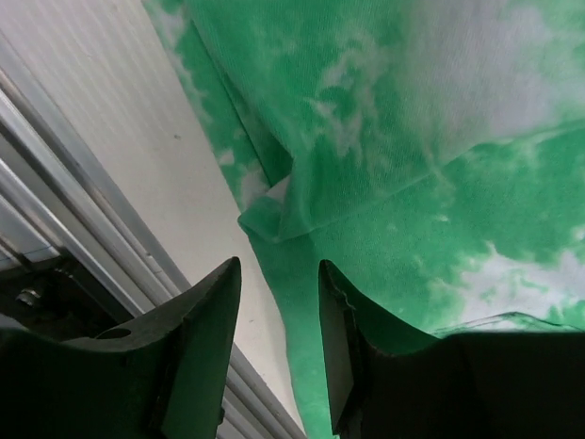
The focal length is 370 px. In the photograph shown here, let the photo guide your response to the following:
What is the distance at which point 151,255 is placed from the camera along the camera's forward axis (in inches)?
7.92

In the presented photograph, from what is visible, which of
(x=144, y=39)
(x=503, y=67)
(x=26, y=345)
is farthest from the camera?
(x=144, y=39)

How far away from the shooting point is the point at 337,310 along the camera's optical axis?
0.09 metres

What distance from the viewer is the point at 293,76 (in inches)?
4.88

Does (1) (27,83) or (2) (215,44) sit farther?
(1) (27,83)

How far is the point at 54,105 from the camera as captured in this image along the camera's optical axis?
148 mm

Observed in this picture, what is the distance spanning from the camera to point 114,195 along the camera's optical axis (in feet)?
0.57

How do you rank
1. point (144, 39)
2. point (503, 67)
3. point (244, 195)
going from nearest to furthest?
1. point (503, 67)
2. point (144, 39)
3. point (244, 195)

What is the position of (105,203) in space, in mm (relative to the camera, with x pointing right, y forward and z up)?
(-91, 180, 8)

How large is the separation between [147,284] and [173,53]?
140 mm

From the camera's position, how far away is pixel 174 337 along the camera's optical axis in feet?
0.23

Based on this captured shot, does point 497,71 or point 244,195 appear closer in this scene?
point 497,71

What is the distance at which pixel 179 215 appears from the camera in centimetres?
17.9

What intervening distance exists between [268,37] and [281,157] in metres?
0.04

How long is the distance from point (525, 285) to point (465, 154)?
0.234 feet

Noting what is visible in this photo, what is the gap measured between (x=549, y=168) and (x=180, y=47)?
13.4 cm

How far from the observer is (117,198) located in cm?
17.7

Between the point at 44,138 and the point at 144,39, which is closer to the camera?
the point at 144,39

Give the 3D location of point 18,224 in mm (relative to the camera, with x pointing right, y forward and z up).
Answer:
(-146, 196, -3)

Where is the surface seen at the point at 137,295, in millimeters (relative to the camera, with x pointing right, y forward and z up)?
(-95, 224, -46)

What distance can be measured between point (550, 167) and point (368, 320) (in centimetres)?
9.6

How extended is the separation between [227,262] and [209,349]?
4.5 cm

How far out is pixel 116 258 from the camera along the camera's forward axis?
0.21 metres
